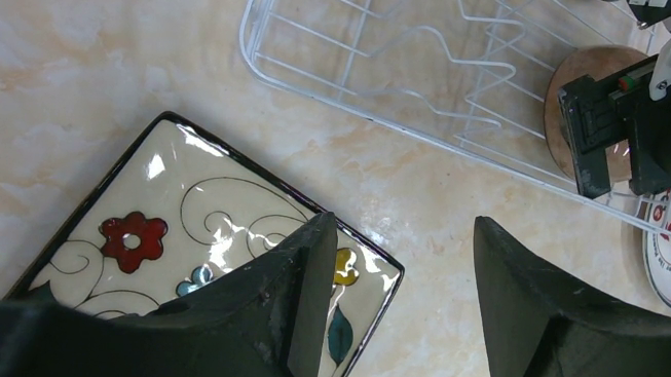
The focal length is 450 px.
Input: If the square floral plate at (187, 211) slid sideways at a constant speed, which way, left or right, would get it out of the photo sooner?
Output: left
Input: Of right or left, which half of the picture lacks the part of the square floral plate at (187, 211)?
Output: right
